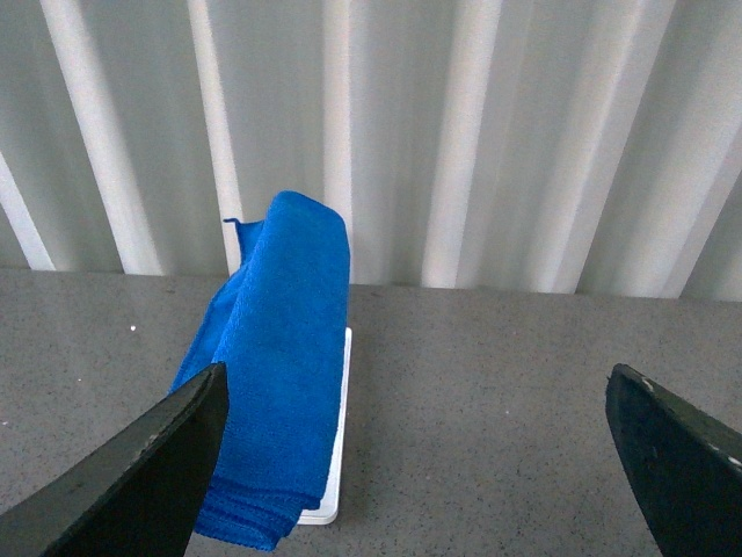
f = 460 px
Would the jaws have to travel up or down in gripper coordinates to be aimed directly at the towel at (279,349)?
down
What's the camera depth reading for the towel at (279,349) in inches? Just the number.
12.2
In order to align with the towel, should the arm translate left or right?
left
